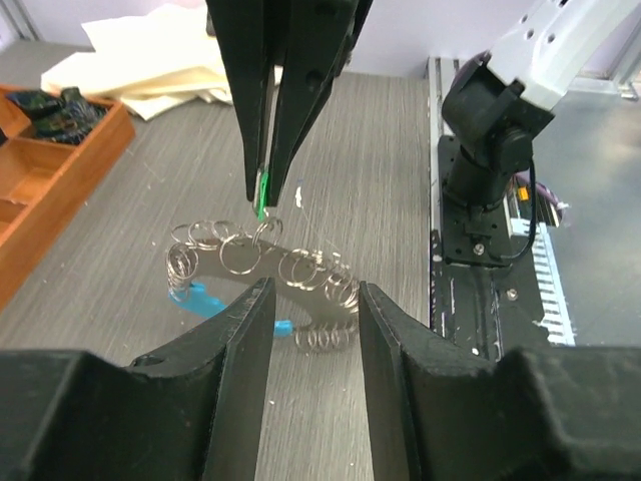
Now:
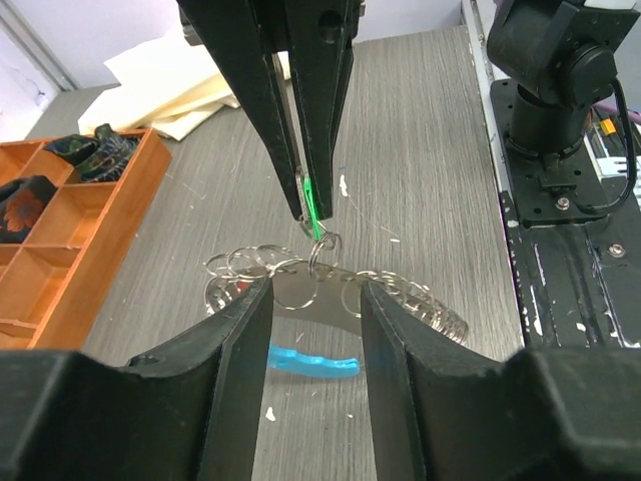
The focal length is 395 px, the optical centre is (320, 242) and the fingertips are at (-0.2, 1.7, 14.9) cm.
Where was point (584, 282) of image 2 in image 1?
[483, 316]
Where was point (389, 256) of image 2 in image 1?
[329, 266]
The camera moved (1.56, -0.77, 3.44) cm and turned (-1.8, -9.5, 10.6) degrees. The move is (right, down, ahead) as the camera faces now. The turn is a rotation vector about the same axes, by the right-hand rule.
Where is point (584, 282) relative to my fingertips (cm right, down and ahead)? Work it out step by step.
Match in image 1: (483, 316)
Lens distortion: small
Corrected for the turn = (483, 316) rotated by (1.8, 9.5, -10.6) degrees = (576, 269)
Parallax in y = 269 - 282 = -13 px
Pixels from centre = 269 - 242 = 27 px
Depth = (focal length * move down - pixels from centre * move ahead) / parallax = (395 * (-0.77) - 27 * 3.44) / (-13) = (-304.15 - 92.88) / (-13) = -397.03 / (-13) = 30.5 cm
Right of the camera ~ 20.7 cm
Down from the camera ~ 3.1 cm
From the fingertips = (right, down, depth) - fingertips = (20.7, 3.1, 30.5) - (-0.2, 1.7, 14.9) = (20.9, 1.4, 15.6) cm
Between the fingers? no
